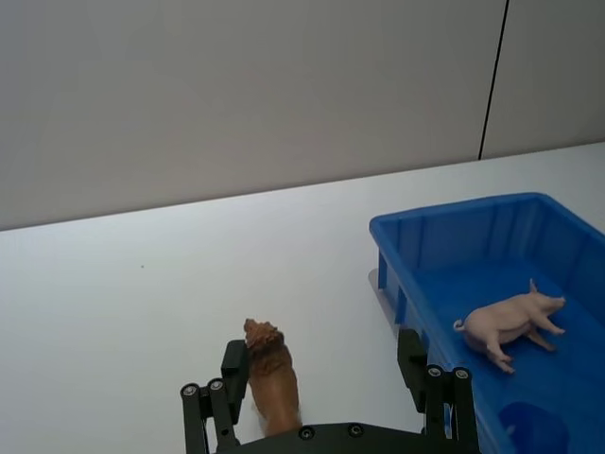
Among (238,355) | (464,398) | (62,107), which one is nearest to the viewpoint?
(464,398)

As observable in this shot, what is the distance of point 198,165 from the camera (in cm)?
52.8

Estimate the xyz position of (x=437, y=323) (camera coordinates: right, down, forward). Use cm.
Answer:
(8.4, 6.5, 23.4)

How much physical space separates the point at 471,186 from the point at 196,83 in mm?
391

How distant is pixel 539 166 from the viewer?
54.7 centimetres

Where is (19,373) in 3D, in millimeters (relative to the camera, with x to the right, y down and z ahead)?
(-235, 125, 305)

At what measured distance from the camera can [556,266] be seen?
1.128 feet

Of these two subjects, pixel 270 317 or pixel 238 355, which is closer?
pixel 238 355

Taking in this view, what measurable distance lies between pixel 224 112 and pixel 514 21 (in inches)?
16.19

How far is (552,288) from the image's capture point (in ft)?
1.131

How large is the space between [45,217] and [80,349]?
28.5 cm

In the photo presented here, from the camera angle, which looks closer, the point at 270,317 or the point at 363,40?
the point at 270,317

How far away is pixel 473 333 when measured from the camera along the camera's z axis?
0.917 feet

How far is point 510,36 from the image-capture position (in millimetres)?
509

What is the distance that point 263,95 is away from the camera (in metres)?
0.497

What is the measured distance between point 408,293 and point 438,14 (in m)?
0.400

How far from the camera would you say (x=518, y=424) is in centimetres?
21.2

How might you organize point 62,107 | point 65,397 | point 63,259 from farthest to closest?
point 62,107 → point 63,259 → point 65,397

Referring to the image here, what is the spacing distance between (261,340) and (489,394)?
164 mm

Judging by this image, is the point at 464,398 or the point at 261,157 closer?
the point at 464,398

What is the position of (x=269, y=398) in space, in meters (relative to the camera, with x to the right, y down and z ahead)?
(-0.021, 0.106, 0.221)

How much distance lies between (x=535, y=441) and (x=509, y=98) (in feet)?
1.656

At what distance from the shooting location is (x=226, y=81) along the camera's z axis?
0.480 meters
